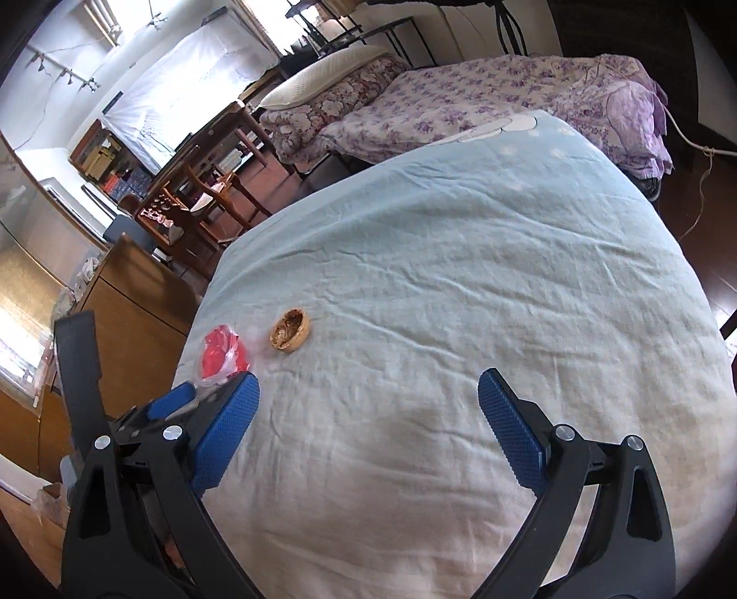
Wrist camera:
the surface at (517,352) depth estimate - 0.121 m
depth at the cup at pixel (224,355) - 0.188 m
depth offset the shell at pixel (289,331) relative to the surface at (493,359) - 0.078 m
the surface at (201,163) camera depth - 1.582 m
